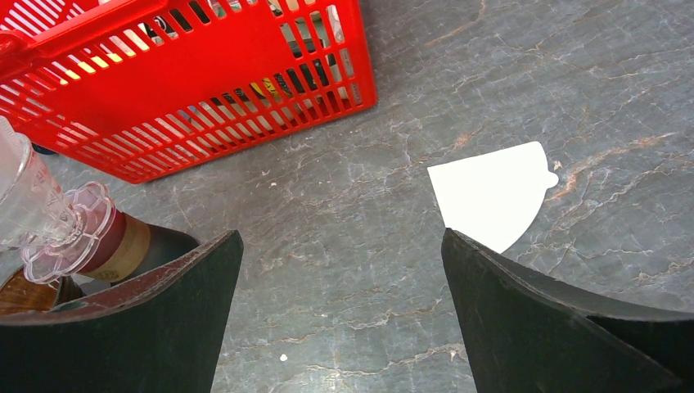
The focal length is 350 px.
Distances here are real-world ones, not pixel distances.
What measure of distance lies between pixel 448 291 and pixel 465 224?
67 mm

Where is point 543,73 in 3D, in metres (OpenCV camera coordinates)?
(0.224, -0.141, 0.397)

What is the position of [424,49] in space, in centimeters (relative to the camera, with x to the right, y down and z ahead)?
(10.6, -19.9, 47.2)

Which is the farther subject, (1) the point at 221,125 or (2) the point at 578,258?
(1) the point at 221,125

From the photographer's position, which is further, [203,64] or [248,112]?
[248,112]

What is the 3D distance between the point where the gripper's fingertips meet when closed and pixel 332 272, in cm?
22.4

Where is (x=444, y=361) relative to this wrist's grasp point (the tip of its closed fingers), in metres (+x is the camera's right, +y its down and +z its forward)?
(0.086, 0.121, 0.146)

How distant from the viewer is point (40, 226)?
27.8 centimetres

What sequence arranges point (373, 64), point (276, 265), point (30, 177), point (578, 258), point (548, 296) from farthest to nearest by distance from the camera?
point (373, 64)
point (276, 265)
point (578, 258)
point (30, 177)
point (548, 296)

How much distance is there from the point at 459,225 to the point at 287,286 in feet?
0.616

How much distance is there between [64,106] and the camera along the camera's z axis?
1.186 ft

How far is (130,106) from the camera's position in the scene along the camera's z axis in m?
0.378

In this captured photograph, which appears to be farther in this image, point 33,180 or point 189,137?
point 189,137

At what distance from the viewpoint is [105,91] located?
353 millimetres

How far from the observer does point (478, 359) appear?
0.367 ft

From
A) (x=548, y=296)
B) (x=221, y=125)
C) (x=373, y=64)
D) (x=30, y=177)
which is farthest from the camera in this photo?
(x=373, y=64)

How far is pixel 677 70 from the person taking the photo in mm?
350

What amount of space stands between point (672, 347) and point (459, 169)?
1.111ft

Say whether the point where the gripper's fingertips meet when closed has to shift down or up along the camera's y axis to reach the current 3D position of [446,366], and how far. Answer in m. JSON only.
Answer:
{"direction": "down", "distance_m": 0.124}

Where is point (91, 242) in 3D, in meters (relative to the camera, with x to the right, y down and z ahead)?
(-0.221, 0.040, 0.303)

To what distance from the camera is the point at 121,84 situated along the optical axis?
0.349 meters

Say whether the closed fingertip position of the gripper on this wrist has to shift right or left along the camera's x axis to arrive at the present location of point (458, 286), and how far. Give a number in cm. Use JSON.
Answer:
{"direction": "right", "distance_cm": 4.4}

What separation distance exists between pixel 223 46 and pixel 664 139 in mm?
418

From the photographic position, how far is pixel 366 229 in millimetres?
376

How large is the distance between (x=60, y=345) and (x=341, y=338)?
299 mm

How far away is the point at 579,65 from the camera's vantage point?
0.386 metres
